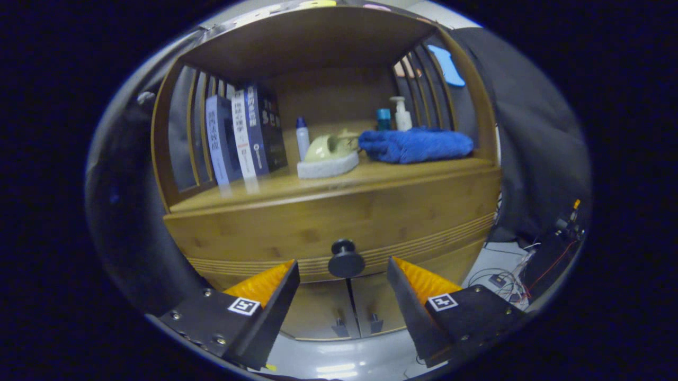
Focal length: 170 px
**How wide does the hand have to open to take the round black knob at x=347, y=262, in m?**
Around 0.027 m across.

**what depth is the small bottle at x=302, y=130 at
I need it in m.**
0.383 m.

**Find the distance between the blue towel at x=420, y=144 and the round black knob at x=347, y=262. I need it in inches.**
It's about 7.7 in.

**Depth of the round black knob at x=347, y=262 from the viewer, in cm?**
I'd estimate 14.6 cm.

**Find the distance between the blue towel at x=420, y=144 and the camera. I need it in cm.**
The blue towel at x=420, y=144 sits about 21.3 cm away.

